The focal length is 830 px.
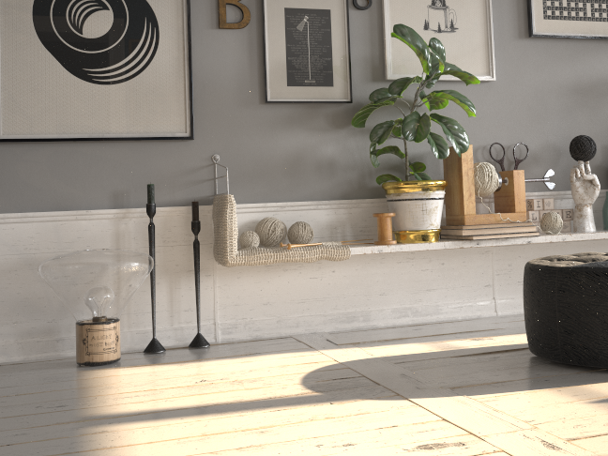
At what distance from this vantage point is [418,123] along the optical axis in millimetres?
3541

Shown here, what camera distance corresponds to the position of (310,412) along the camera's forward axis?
2376mm

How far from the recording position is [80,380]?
303 centimetres

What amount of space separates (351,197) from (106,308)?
4.06 ft

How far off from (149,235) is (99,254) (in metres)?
0.34

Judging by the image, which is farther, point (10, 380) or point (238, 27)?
point (238, 27)

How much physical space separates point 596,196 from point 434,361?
4.98ft

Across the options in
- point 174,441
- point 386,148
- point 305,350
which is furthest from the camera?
point 386,148

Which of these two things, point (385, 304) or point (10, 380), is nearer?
point (10, 380)

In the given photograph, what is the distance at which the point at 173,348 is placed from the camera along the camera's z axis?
3.60 m

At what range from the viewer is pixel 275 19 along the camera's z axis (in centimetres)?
375

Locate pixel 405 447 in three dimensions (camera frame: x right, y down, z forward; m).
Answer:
(0.24, 0.51, 1.99)

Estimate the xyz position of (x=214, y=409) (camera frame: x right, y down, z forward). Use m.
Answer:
(-0.25, 0.52, 2.48)

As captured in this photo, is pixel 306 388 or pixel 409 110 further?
pixel 409 110

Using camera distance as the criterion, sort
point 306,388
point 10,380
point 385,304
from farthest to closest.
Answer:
point 385,304, point 10,380, point 306,388

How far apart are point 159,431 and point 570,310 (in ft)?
4.40

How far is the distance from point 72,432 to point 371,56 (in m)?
2.28

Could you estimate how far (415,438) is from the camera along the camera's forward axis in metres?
2.05

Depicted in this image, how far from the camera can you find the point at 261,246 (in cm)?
378

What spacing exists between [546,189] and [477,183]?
0.59 metres

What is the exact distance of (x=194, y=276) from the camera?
3.70 metres

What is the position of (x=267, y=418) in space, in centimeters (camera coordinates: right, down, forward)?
(-10, 52, 234)

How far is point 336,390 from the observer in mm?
2623
